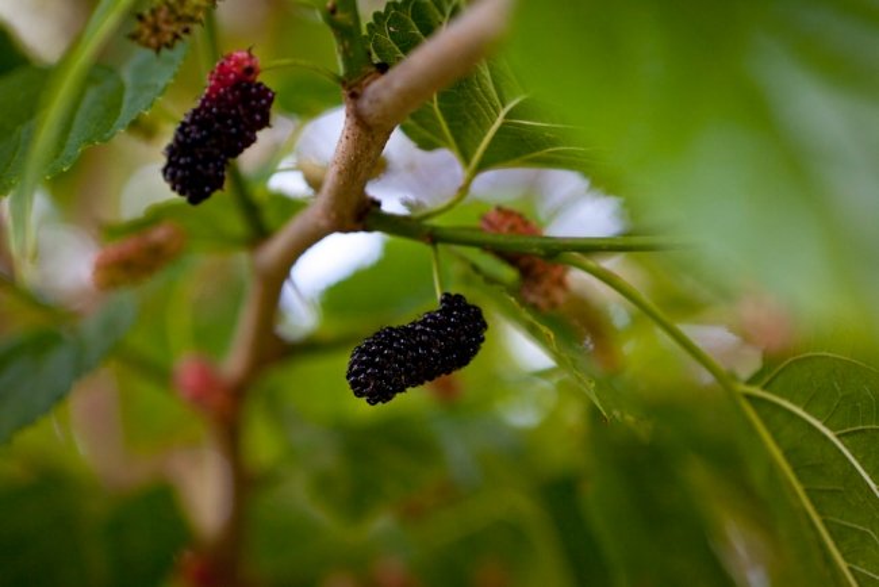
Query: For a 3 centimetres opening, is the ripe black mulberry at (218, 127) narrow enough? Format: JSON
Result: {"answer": true}
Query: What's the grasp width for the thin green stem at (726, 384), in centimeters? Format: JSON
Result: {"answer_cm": 0.2}
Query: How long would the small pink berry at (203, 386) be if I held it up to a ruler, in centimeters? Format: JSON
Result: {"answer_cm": 1.7}
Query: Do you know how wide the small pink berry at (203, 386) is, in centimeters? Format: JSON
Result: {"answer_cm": 1.0}
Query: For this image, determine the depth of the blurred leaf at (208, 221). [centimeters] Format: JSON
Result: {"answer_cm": 32.8}
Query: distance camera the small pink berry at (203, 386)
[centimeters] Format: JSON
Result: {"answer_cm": 35.0}
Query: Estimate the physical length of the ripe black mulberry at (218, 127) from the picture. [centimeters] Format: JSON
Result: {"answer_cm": 2.6}
